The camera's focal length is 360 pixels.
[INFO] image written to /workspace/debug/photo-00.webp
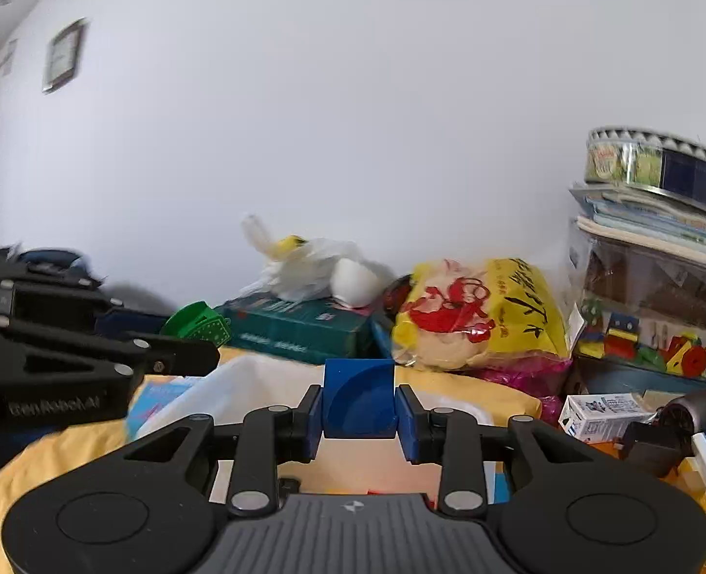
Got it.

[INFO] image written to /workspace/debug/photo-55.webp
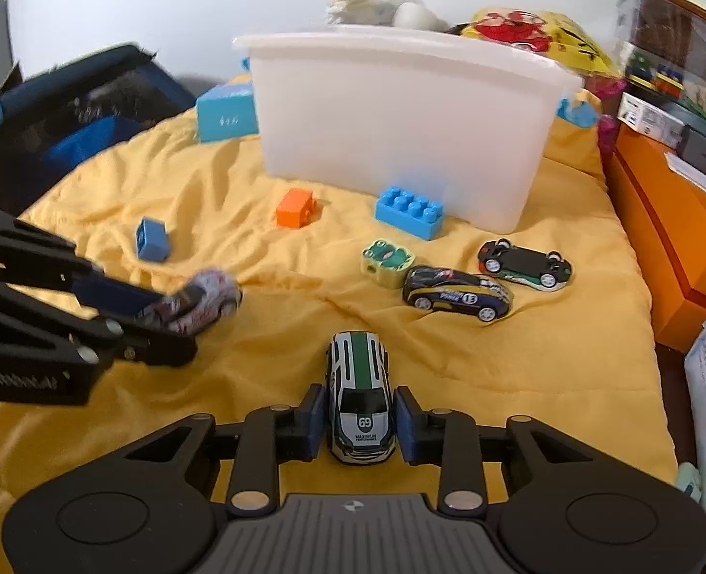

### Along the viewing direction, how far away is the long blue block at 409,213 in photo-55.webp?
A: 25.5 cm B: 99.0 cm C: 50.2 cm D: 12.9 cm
A

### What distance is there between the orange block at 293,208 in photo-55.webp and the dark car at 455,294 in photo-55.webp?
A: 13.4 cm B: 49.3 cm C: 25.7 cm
A

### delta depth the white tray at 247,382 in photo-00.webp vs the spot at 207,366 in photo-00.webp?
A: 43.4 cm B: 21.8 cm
B

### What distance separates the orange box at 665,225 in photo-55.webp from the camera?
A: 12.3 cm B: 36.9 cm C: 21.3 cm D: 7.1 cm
C

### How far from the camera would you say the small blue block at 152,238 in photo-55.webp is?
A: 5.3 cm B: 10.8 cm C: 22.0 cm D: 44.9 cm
C

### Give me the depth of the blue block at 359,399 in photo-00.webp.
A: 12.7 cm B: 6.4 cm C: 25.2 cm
A

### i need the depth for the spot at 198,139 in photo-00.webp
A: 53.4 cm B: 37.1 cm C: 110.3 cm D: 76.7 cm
D

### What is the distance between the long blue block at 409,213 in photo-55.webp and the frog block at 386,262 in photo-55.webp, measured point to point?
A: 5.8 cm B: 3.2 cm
A

